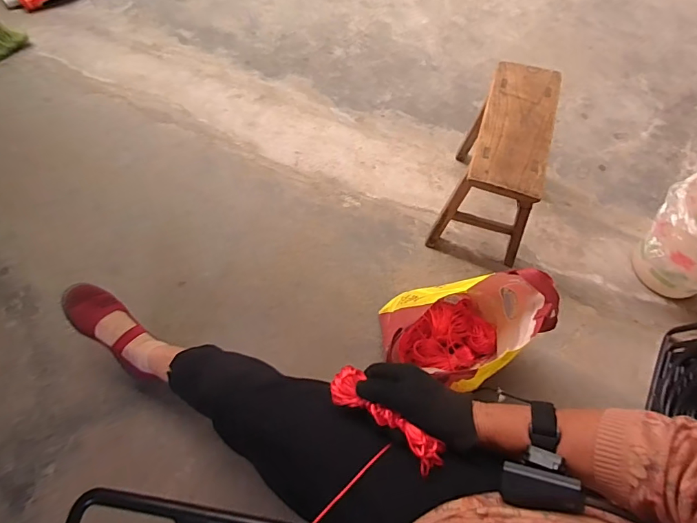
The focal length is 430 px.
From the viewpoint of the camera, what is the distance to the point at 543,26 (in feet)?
4.512

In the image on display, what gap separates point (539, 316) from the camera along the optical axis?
0.731 metres

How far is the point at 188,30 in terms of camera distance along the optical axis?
1.514m

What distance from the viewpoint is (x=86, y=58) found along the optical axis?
1.454m

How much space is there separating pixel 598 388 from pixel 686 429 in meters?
0.616

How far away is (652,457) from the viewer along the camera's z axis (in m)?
0.354

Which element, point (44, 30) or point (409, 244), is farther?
point (44, 30)

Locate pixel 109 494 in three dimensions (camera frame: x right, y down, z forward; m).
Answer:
(-0.255, 0.249, 0.469)

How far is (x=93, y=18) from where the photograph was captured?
1.540m

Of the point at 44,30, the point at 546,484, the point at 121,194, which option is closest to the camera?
the point at 546,484

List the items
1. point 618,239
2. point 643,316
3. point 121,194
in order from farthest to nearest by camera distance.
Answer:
point 121,194 → point 618,239 → point 643,316

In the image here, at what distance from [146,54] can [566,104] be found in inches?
53.46

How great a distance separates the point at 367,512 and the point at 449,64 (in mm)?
1314

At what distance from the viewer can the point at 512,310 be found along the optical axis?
2.808 ft

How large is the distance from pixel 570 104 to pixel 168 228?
1195 mm

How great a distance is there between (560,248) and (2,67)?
5.901 ft

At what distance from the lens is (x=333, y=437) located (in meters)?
0.562

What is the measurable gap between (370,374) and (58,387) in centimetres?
89.0

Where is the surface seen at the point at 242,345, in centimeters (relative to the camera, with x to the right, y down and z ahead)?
(-23.2, 18.4, 95.6)

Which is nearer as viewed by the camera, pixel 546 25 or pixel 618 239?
pixel 618 239

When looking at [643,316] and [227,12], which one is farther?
[227,12]

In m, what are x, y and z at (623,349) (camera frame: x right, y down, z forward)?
(0.613, 0.196, 0.933)

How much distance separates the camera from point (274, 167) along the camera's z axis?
3.996 feet
